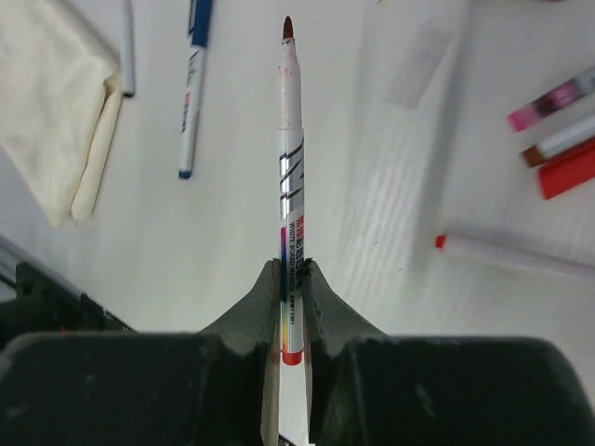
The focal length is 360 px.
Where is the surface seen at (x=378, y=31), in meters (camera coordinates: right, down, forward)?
(0.045, -0.107, 0.200)

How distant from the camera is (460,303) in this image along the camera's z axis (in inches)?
7.65

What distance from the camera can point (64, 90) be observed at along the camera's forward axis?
1.171 ft

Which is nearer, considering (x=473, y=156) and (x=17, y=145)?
(x=473, y=156)

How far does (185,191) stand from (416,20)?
207 millimetres

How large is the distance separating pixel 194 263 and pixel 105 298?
157 millimetres

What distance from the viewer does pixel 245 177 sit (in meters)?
0.26

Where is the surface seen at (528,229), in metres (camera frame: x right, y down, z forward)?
(0.111, 0.002, 0.173)

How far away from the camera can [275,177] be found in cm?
24.9

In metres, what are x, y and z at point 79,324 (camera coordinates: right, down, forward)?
(-0.247, 0.114, 0.408)

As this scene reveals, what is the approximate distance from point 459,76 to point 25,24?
1.417 ft

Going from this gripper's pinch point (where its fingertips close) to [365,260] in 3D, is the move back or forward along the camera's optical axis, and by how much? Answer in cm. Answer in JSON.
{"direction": "forward", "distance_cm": 7.2}

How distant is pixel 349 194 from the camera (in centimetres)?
22.1

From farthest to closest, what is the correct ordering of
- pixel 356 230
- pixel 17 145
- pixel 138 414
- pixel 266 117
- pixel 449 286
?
pixel 17 145 > pixel 266 117 > pixel 356 230 > pixel 449 286 > pixel 138 414

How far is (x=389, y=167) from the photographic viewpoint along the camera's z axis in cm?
20.6

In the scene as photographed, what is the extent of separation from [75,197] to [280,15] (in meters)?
0.28

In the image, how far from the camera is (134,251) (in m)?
0.35

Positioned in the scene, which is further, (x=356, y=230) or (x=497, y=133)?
(x=356, y=230)

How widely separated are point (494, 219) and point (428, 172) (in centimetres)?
4.1

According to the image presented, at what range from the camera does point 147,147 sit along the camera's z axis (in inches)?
12.58

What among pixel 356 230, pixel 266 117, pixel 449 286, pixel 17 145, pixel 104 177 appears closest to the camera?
pixel 449 286

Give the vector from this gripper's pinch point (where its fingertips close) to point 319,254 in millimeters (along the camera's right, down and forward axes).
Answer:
(16, 3, 89)

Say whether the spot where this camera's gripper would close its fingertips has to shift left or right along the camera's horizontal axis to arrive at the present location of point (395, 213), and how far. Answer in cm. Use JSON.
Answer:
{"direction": "right", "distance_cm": 5.8}

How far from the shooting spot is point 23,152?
0.41m

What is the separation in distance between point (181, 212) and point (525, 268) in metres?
0.25

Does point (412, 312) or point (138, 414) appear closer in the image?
point (138, 414)

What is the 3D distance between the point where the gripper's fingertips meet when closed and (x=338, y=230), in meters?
0.09
